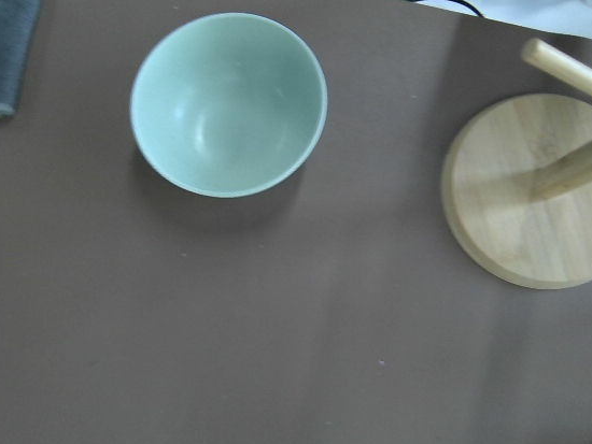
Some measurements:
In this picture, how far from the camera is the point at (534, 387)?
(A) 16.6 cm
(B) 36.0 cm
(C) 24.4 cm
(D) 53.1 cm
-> (B) 36.0 cm
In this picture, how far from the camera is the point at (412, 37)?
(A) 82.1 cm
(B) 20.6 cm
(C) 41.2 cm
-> (C) 41.2 cm
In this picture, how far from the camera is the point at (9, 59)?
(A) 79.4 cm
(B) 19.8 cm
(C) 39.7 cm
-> (C) 39.7 cm
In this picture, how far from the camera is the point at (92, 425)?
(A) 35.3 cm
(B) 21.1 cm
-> (A) 35.3 cm
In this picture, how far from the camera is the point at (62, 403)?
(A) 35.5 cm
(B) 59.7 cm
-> (A) 35.5 cm
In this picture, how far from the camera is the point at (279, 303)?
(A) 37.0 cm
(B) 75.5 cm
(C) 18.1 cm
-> (A) 37.0 cm
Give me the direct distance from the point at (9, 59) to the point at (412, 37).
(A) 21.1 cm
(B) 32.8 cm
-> (B) 32.8 cm
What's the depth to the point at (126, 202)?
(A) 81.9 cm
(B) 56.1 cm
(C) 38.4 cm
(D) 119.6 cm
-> (C) 38.4 cm
